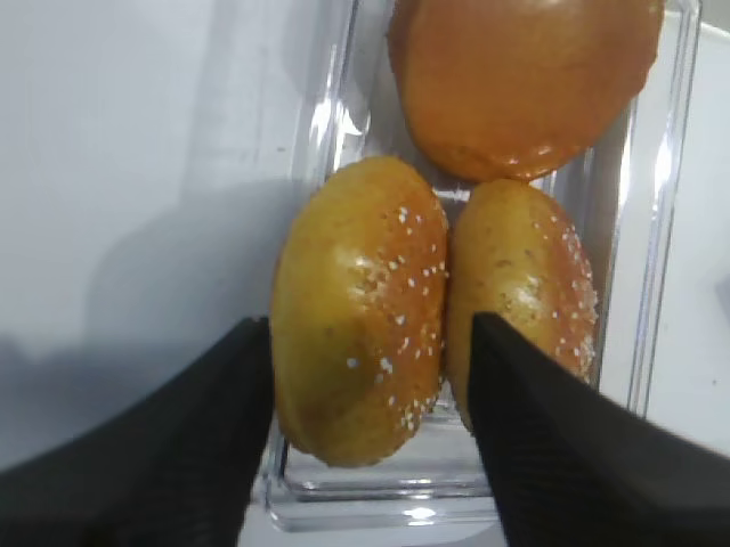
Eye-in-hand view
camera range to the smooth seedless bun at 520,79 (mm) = 191
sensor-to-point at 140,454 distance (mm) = 67
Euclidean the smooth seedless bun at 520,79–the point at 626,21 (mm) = 38
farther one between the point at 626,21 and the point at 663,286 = point at 663,286
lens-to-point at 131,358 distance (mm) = 191
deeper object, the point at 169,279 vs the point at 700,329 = point at 700,329
